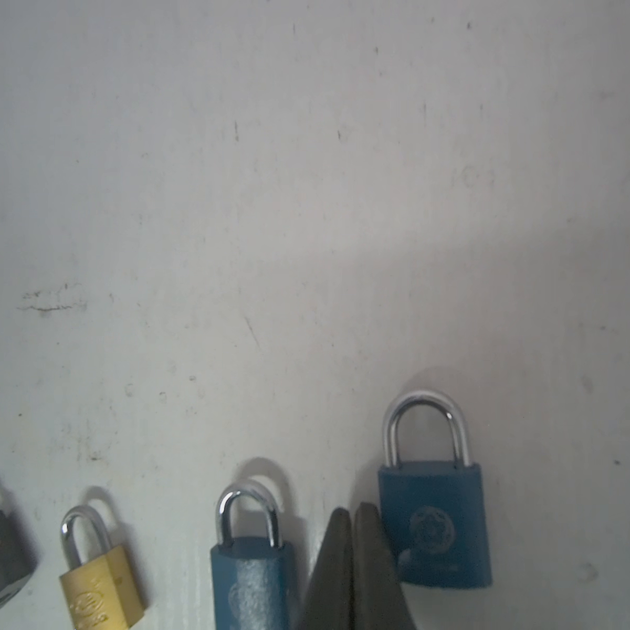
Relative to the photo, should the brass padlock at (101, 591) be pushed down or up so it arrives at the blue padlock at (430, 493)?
Up.
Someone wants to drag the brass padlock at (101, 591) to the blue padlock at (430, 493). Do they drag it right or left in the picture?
Right.
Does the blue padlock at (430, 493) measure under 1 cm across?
No.
